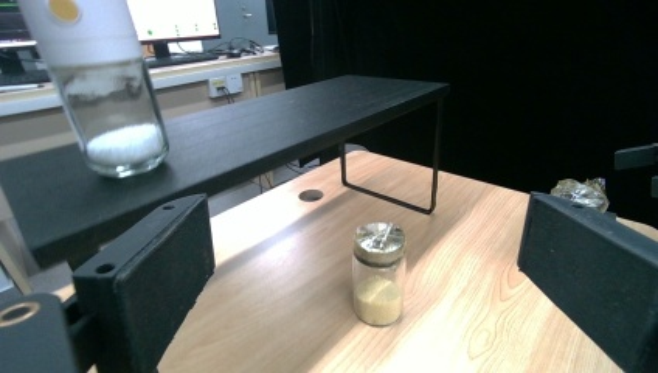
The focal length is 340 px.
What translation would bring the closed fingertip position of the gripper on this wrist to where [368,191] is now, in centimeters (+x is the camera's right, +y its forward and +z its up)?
(7.0, 56.7, -0.2)

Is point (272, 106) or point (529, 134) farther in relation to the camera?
point (529, 134)

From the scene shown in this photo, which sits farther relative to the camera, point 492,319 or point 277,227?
point 277,227

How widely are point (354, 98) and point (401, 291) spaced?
24.7 cm

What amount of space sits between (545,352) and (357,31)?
1442mm

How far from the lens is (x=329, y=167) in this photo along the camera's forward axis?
824 millimetres

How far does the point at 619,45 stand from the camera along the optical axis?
35.22 inches

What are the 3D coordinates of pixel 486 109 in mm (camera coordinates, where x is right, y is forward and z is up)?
(560, 1195, 276)

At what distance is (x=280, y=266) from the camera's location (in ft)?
1.649

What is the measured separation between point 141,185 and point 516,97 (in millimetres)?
1185

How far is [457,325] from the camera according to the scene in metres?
0.388

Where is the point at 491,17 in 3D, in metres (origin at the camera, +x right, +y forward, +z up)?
(0.527, 1.088, 0.549)

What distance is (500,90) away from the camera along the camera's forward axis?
1.141 m

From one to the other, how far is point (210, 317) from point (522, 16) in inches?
46.35

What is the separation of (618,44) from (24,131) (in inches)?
75.99

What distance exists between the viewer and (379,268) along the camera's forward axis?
347 millimetres

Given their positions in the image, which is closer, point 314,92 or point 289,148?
point 289,148

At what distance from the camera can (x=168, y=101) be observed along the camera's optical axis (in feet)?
5.144

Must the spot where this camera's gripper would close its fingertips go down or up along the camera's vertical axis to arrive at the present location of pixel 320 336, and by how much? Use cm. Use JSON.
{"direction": "down", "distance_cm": 16.5}

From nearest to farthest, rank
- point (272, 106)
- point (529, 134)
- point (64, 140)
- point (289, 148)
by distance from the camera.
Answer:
point (289, 148)
point (272, 106)
point (529, 134)
point (64, 140)

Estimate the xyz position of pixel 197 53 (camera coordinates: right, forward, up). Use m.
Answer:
(-0.759, 1.948, 0.774)

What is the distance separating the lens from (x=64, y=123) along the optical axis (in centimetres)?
130.9

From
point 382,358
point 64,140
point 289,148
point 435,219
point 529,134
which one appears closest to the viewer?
point 289,148

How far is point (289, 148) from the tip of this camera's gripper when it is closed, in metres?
0.194

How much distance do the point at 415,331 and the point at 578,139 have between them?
971mm

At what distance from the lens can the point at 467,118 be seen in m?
1.257

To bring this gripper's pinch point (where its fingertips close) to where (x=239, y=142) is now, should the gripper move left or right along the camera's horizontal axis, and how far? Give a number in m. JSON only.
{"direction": "left", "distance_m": 0.093}
